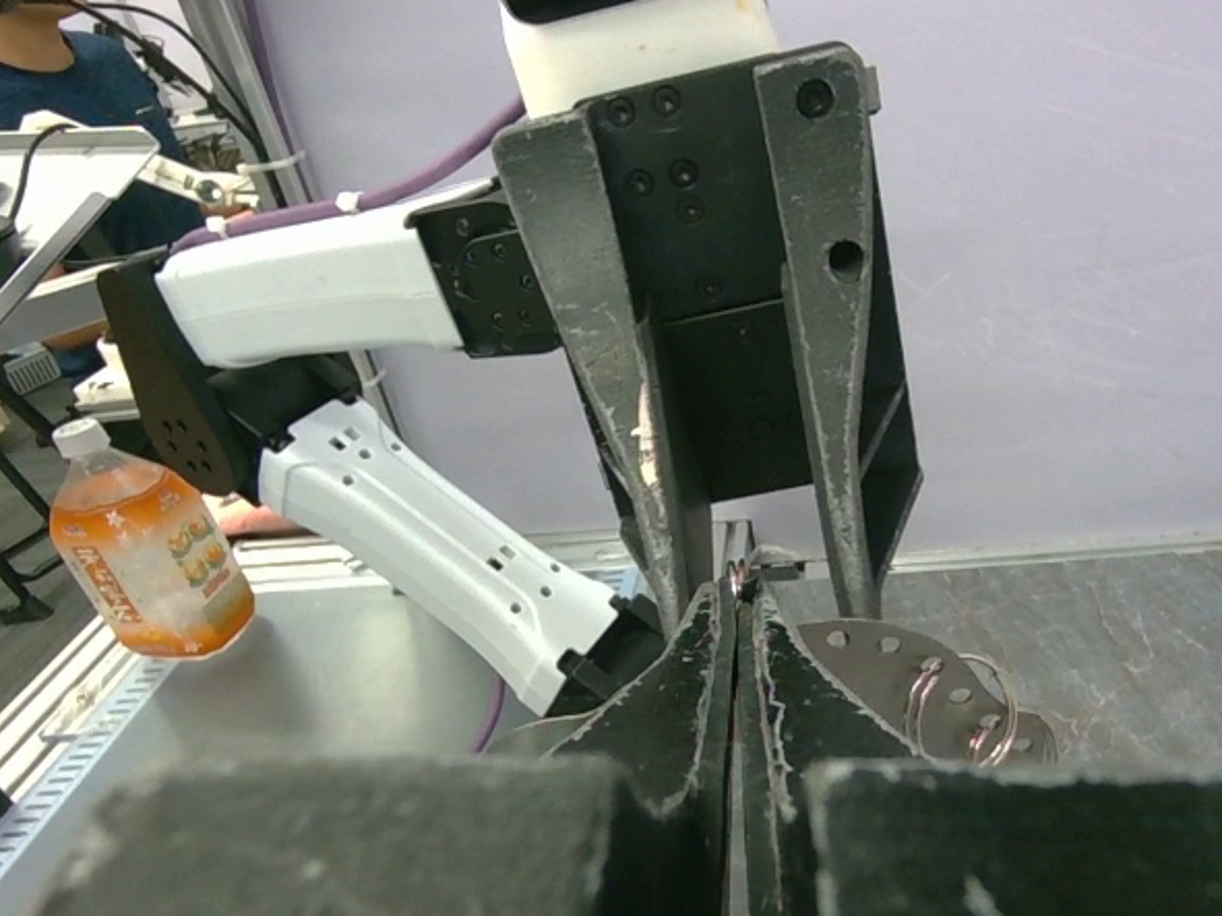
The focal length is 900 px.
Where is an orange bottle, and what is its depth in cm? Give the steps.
Pixel: (141, 542)
Edges: (65, 424), (211, 651)
Size in the image = sqrt((211 - 65)**2 + (651 - 424)**2) = 270 px
Real size ~ 20.2 cm
Depth = focal length * real size / size in the image = 900 * 20.2 / 270 = 67.3 cm
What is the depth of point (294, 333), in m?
0.389
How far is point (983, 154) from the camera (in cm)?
61.5
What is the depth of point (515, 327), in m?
0.321
